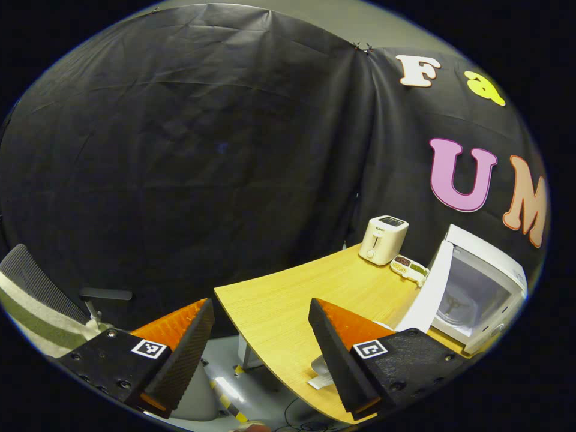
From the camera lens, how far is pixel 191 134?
44.6 centimetres

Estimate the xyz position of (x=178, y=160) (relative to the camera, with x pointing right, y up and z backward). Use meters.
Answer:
(-0.297, 0.179, -0.447)

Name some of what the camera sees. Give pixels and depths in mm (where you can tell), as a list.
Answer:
- open microwave (481, 294)
- table (291, 300): 423 mm
- toaster (383, 240): 631 mm

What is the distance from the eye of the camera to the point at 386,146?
0.84 metres

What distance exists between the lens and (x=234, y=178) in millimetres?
564

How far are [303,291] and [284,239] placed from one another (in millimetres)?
308

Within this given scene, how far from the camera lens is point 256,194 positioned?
62.5 cm

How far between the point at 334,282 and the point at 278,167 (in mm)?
466

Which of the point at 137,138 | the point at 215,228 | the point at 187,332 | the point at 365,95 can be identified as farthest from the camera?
the point at 365,95

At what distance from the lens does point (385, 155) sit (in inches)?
33.71

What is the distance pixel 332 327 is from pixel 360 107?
3.513 feet

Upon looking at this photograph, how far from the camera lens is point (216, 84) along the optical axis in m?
0.43

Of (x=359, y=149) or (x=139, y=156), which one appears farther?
(x=359, y=149)

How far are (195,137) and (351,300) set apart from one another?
2.197 feet

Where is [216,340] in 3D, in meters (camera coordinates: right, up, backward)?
(-0.370, -0.802, -0.811)

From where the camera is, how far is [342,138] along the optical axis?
2.765 feet

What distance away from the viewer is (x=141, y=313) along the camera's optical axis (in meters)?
0.46

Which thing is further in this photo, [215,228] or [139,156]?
[215,228]
